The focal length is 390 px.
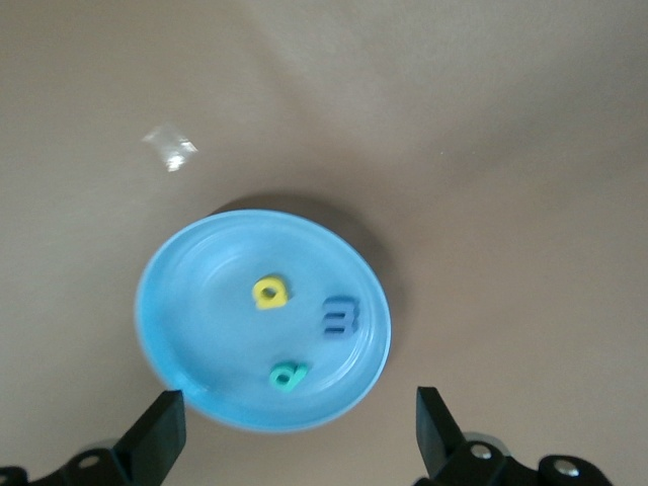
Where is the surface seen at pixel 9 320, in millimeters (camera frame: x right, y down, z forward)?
(-279, 64, 342)

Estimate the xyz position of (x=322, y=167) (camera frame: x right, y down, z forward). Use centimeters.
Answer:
(-0.3, -5.7, 28.1)

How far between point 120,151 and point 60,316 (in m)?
0.16

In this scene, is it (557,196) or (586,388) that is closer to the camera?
(557,196)

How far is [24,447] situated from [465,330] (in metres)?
0.45

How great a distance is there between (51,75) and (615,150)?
15.40 inches

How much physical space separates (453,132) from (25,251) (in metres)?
0.35

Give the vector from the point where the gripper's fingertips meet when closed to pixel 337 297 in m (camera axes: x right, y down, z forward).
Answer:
(0.019, -0.023, 0.148)

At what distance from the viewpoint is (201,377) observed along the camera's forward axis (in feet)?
1.11

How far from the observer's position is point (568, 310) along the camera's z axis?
0.31 metres

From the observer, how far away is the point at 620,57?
0.811 ft

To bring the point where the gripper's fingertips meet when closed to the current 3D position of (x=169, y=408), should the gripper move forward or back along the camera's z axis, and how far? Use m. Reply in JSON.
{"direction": "back", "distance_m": 0.028}

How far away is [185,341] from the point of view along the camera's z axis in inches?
12.94

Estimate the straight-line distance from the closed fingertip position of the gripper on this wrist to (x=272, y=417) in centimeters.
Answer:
20.3

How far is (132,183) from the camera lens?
0.29 m

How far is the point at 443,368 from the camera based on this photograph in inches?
13.25

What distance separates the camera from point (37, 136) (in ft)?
0.93

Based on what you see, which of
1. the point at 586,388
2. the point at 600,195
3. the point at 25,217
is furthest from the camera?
the point at 586,388

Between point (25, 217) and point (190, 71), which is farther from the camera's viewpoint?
point (25, 217)

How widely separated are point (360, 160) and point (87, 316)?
0.27 m

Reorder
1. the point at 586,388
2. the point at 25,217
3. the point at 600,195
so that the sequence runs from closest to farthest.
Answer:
1. the point at 600,195
2. the point at 25,217
3. the point at 586,388

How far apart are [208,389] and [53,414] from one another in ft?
0.57

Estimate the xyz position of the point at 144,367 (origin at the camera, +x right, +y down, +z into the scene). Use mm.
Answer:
(-166, 108, 353)

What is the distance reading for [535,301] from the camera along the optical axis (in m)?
0.31

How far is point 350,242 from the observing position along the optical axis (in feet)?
0.99

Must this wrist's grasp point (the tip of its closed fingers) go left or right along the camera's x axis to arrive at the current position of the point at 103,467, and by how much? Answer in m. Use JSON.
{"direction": "left", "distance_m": 0.047}

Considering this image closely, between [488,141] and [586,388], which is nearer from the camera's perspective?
[488,141]
